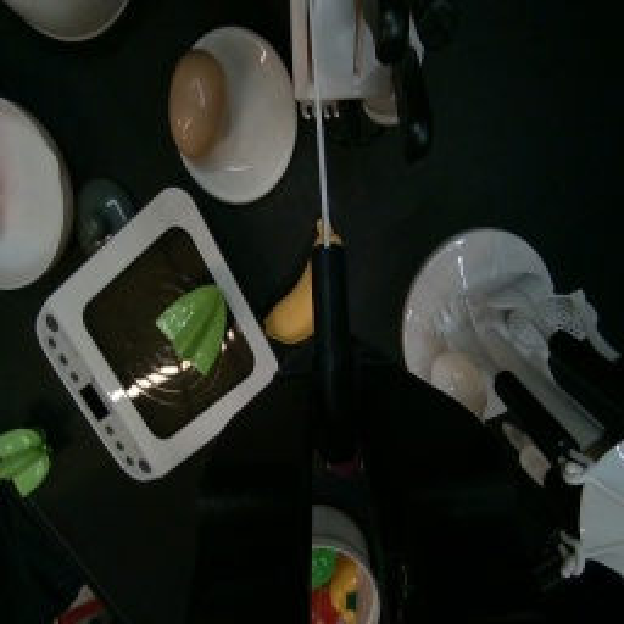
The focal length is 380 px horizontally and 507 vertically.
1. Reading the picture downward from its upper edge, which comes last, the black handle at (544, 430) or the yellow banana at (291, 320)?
The black handle.
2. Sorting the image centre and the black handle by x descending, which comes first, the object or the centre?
The object.
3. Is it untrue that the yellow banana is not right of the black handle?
No.
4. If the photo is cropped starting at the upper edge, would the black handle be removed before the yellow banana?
No.
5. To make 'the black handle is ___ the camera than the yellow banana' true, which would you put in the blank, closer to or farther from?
Closer to.
